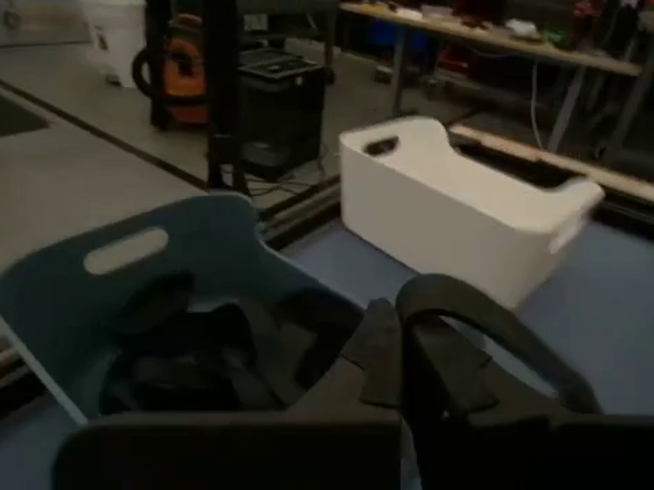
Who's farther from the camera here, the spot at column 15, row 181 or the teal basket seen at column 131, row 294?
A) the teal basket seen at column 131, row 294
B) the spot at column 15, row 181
B
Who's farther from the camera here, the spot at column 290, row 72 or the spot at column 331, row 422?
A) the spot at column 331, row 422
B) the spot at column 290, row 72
B
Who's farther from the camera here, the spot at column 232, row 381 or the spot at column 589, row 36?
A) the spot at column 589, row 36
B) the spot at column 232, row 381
A
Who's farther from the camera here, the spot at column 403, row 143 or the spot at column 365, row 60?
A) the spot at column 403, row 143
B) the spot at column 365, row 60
B
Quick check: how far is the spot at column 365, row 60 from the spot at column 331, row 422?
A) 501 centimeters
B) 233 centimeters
A
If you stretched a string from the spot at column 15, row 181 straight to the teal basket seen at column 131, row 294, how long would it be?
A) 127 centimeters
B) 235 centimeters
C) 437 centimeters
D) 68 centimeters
B
